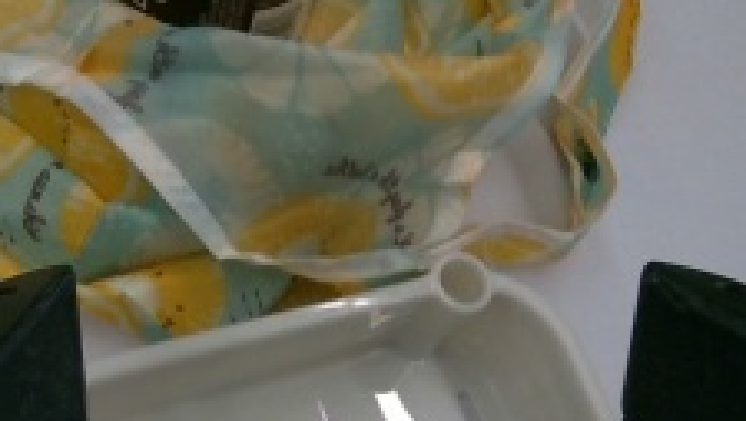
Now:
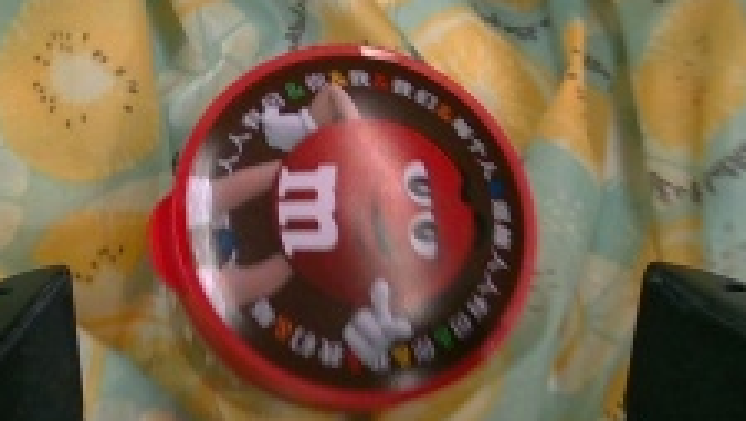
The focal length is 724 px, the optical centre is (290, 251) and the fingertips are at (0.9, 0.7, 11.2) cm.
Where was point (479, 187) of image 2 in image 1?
out of view
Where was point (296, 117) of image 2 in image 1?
out of view
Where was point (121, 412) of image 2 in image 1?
[83, 5]
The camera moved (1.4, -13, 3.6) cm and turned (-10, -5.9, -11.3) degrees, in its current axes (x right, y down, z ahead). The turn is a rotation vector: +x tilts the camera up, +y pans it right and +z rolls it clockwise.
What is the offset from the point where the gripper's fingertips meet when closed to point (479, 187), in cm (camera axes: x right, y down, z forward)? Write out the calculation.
Same point in image 1: out of view, so can't triangulate
Depth by eye ≈ 13.1 cm
Right of the camera = (x - centre x) * depth / focal length = (479 - 290) * 13.1 / 724 = 3.4 cm
Down from the camera = (y - centre y) * depth / focal length = (187 - 251) * 13.1 / 724 = -1.2 cm
Offset = (right, down, depth) - fingertips = (3.4, -1.2, 13.1) - (0.9, 0.7, 11.2) = (2.5, -1.9, 1.9) cm
Would the fingertips close on that exact spot? no
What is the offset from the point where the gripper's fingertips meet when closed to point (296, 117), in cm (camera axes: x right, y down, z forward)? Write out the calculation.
Same point in image 1: out of view, so can't triangulate
Depth by eye ≈ 12.7 cm
Right of the camera = (x - centre x) * depth / focal length = (296 - 290) * 12.7 / 724 = 0.1 cm
Down from the camera = (y - centre y) * depth / focal length = (117 - 251) * 12.7 / 724 = -2.4 cm
Offset = (right, down, depth) - fingertips = (0.1, -2.4, 12.7) - (0.9, 0.7, 11.2) = (-0.8, -3.1, 1.5) cm
Would the fingertips close on that exact spot? no
